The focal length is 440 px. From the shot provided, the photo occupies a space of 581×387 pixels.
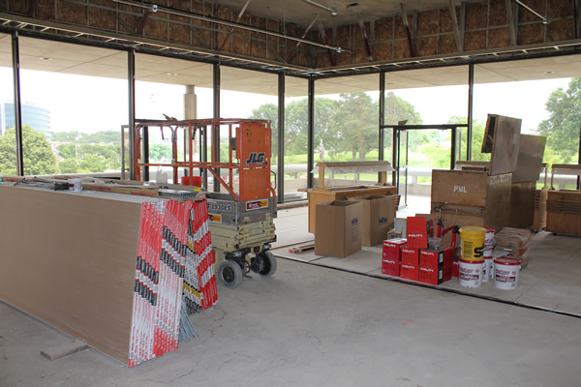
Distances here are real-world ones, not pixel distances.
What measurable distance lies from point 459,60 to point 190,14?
246 inches

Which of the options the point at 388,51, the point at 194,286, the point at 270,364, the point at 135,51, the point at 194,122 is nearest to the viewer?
the point at 270,364

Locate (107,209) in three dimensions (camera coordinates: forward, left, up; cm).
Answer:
(376, 155, -14)

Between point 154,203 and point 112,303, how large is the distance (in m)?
0.88

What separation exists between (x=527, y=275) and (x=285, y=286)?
3.23 meters

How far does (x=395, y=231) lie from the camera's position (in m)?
7.00

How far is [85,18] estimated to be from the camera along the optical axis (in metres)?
7.62

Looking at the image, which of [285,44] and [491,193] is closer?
[491,193]

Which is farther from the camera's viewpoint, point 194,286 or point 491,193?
point 491,193

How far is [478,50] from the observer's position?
9391 millimetres

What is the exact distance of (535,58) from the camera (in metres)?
9.44

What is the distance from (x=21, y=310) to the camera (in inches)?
178

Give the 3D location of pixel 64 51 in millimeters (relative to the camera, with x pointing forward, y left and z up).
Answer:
(7930, 4052, 2542)

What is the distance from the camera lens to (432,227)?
6051mm

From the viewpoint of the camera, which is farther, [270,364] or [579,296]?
[579,296]

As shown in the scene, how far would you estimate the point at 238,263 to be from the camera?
559 cm

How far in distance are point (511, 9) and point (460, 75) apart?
191cm

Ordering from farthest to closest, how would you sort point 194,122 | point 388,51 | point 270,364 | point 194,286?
1. point 388,51
2. point 194,122
3. point 194,286
4. point 270,364

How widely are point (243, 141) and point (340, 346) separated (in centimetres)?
274

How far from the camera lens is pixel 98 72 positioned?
8.47m

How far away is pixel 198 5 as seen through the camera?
9.20 meters

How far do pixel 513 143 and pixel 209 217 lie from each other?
515 centimetres

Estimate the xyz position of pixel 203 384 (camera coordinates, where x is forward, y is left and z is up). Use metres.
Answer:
(3.15, 0.62, -1.36)
